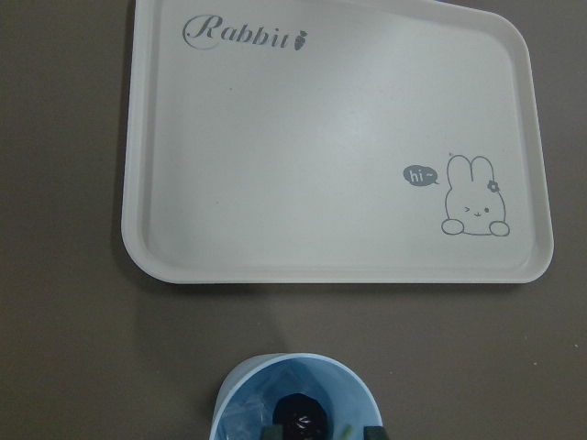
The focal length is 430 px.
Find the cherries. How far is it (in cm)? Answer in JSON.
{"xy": [303, 416], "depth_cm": 23.5}
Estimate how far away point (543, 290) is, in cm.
32.8
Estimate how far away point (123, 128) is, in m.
0.27
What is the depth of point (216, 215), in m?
0.27
